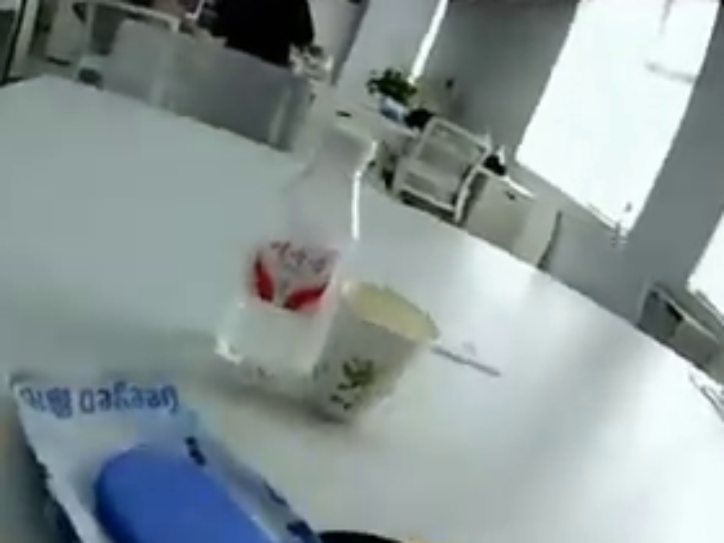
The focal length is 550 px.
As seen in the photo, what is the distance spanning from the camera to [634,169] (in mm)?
3203

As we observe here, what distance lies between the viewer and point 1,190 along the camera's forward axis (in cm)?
42.0

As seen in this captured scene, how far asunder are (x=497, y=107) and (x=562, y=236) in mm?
3839

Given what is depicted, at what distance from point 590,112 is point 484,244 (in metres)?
3.230

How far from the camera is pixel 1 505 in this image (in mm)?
182

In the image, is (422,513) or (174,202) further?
(174,202)

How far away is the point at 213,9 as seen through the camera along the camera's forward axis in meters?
2.951

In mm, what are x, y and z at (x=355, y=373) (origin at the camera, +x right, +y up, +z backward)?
(-3, -64, -346)

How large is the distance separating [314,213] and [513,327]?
52.0 cm

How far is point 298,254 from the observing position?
314mm

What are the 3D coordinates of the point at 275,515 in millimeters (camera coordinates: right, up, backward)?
(-37, -118, -245)

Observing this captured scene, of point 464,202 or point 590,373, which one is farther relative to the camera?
point 464,202

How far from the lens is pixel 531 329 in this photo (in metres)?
0.801

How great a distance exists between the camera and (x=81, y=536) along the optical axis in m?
0.146

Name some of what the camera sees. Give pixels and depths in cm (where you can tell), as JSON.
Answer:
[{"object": "clear water bottle", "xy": [296, 262]}, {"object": "paper cup", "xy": [373, 352], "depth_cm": 33.9}, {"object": "white wipes packet", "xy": [192, 536], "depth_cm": 18.8}]

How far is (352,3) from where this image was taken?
5.433 m

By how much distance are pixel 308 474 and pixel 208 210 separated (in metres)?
0.371

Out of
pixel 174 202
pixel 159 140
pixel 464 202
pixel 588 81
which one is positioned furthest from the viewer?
pixel 588 81
